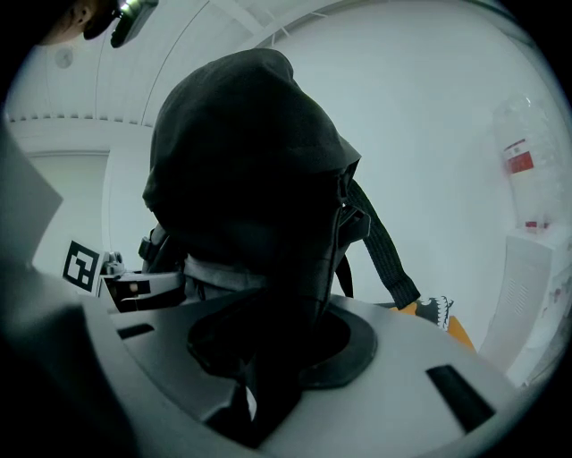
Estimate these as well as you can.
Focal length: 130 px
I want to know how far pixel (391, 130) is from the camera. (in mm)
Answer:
The distance between the lens and pixel (391, 130) is 444 millimetres.
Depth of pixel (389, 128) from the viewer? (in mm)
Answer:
The image puts pixel (389, 128) at a depth of 446 millimetres.
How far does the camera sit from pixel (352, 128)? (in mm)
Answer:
Relative to the camera, pixel (352, 128) sits at a depth of 527 millimetres.
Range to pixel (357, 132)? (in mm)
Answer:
Pixel (357, 132) appears at a camera distance of 520 millimetres.
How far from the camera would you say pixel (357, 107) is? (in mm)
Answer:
Measured from the camera, pixel (357, 107) is 490 millimetres away.
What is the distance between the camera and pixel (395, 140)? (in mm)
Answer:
Along the camera's viewing axis, pixel (395, 140) is 445 millimetres out.
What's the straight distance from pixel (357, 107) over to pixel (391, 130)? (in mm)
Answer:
The 3D distance between pixel (357, 107) and pixel (391, 130) comes to 198 millimetres.
